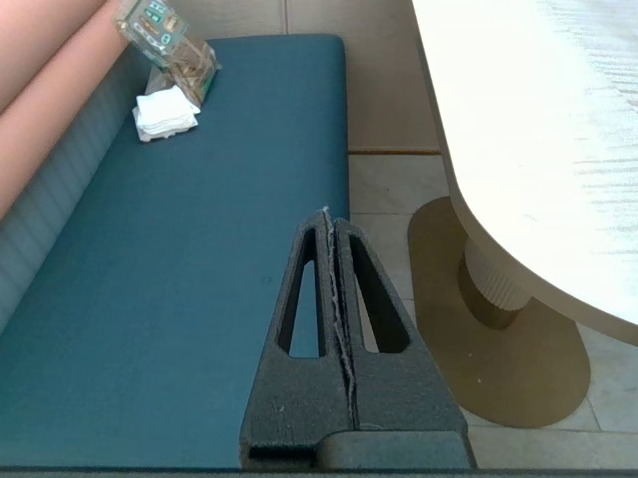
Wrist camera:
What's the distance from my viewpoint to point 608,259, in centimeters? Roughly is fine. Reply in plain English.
The camera sees point 608,259 at a depth of 32 cm.

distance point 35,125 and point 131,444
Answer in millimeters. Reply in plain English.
The actual distance between point 35,125 and point 131,444 is close to 478 mm.

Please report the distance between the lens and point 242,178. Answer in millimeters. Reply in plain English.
Measured from the camera, point 242,178 is 834 mm away.

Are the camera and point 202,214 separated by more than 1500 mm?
No

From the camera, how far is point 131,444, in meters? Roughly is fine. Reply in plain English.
The distance between the lens and point 131,444 is 0.50 m.

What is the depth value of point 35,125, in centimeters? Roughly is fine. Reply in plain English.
Relative to the camera, point 35,125 sits at a depth of 61 cm.

